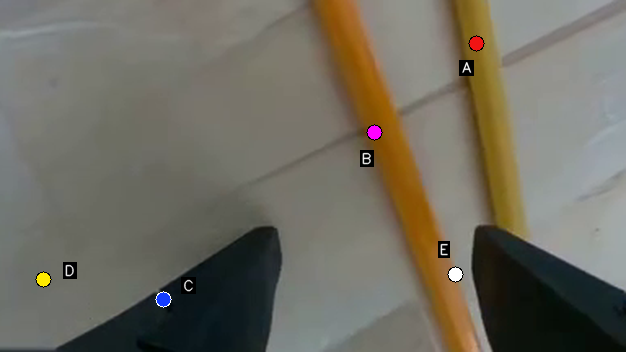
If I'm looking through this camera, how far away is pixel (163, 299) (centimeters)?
About 7.4cm
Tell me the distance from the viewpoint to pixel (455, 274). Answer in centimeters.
About 12.0cm
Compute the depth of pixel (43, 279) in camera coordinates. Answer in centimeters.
About 9.3cm
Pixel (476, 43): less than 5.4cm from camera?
No
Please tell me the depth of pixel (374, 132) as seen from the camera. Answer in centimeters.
About 10.0cm
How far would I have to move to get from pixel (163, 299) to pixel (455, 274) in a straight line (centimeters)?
About 7.1cm
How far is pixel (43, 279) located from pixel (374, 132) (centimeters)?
About 6.4cm
